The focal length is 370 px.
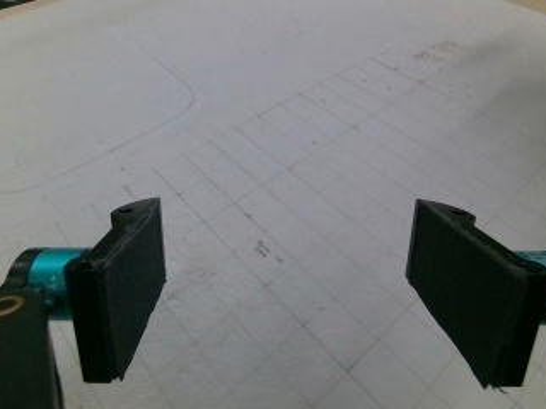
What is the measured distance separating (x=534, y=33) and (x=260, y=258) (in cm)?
35.7

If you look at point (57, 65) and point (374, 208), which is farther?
point (57, 65)

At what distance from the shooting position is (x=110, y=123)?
0.762 feet

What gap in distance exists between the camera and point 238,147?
22.6 cm

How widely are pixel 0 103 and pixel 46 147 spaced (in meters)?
0.066

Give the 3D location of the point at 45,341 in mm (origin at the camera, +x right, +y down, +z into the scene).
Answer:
(-35, 21, 54)

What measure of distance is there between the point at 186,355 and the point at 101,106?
7.10 inches

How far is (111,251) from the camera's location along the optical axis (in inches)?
2.75

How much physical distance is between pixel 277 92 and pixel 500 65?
19.4 centimetres

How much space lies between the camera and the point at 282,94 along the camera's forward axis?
0.266m

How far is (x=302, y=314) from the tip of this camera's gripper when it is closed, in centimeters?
6.3

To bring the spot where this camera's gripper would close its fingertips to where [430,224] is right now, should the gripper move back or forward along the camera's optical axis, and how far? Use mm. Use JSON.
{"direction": "back", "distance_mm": 18}

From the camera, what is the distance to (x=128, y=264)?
2.96 inches

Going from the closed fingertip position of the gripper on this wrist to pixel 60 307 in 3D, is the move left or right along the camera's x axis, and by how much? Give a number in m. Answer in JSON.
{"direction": "left", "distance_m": 0.046}

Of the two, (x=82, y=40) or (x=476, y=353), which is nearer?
(x=476, y=353)

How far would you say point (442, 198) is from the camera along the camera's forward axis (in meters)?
0.212

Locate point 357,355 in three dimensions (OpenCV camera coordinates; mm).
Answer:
(34, 61, 151)

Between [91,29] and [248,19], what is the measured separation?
0.141m

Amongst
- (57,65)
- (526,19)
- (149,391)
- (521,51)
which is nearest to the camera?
(149,391)

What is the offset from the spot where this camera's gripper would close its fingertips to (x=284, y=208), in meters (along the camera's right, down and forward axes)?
(0.002, -0.004, 0.085)

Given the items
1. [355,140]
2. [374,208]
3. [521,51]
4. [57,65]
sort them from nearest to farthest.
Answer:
[374,208]
[355,140]
[57,65]
[521,51]

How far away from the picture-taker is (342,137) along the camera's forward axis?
0.789 feet

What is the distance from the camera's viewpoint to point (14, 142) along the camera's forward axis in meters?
0.217

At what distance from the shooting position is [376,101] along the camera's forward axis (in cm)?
27.1

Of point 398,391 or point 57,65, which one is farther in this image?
point 57,65

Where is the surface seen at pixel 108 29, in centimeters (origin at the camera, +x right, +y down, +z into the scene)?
(-14.5, -15.5, 31.5)

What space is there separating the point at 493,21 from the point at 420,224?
373 mm
